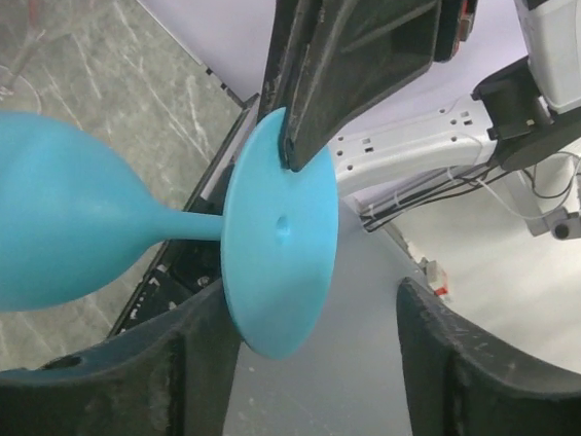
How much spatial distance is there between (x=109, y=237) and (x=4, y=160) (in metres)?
0.029

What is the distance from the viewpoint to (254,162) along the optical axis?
0.111 metres

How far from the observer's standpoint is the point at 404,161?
43.3cm

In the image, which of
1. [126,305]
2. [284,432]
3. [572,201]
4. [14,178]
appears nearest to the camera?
[14,178]

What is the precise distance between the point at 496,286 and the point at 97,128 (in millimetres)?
1059

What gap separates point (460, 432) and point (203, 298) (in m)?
0.073

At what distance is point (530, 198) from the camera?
2.319ft

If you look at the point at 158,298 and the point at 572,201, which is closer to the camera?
the point at 158,298

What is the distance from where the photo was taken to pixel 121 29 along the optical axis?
576 millimetres

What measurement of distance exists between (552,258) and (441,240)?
292 millimetres

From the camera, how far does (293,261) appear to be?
5.16 inches

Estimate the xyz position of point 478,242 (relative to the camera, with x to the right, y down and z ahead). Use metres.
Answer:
(0.465, 0.060, 1.052)

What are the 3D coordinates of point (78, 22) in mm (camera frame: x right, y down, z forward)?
(-233, -217, 523)

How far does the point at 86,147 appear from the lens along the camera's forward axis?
0.126 metres

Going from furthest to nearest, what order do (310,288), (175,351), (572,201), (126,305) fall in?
(572,201), (126,305), (310,288), (175,351)

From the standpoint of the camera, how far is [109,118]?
502 mm

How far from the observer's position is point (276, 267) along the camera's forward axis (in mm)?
122

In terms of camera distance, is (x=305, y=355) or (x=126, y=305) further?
(x=305, y=355)

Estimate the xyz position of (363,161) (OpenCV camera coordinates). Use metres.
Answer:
(0.072, -0.055, 0.433)

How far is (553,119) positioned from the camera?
1.313ft

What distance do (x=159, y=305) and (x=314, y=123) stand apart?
35.9cm

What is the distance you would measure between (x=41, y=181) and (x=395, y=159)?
0.359 m

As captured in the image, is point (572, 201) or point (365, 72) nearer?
point (365, 72)
